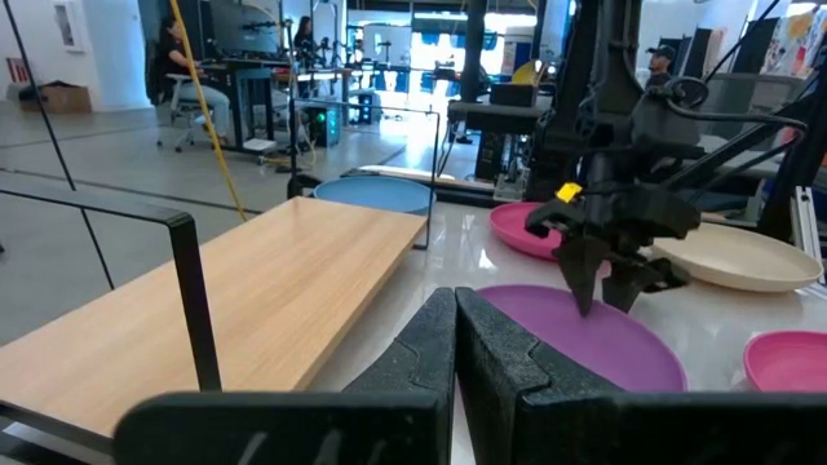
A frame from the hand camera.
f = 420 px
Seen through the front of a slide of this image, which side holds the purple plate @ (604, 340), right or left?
right
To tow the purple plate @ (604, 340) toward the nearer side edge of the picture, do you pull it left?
no
